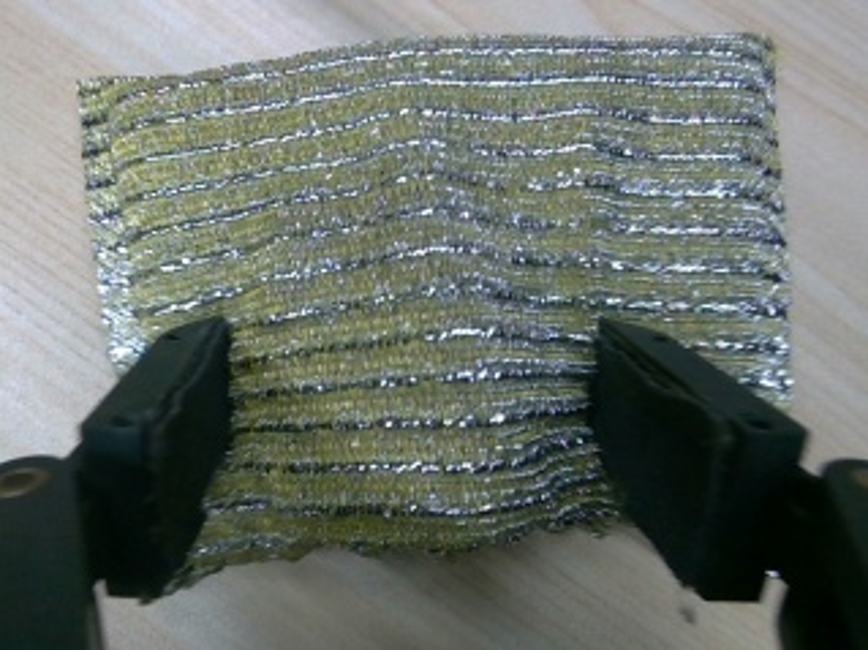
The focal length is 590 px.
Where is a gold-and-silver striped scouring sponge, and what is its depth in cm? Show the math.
Pixel: (409, 199)
Edge pixels: (419, 38), (480, 543)
Size in the image = √((480 − 419)² + (543 − 38)²) = 509 px
Real size ≈ 8.1 cm
Distance = focal length × real size ÷ size in the image = 590 × 8.1 ÷ 509 = 9.4 cm
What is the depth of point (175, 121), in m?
0.097
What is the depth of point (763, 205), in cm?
9.8
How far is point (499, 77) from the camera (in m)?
0.098
